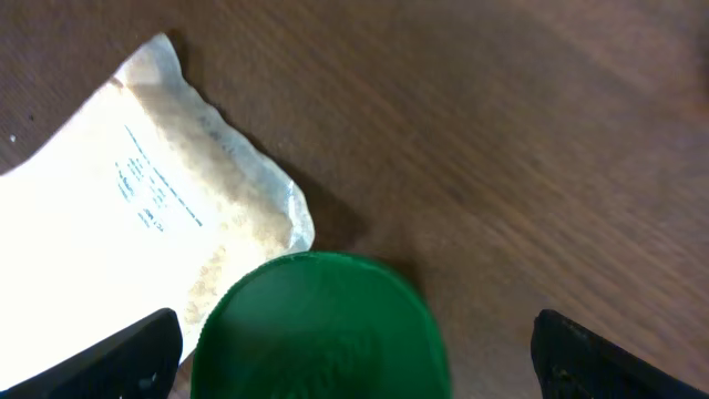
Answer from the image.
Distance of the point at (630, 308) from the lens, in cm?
Depth: 15.5 cm.
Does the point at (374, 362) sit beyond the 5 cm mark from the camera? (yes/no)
yes
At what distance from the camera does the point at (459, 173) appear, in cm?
About 17.6 cm from the camera.
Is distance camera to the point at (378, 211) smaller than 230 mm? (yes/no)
yes
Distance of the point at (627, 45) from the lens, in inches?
7.0 in.
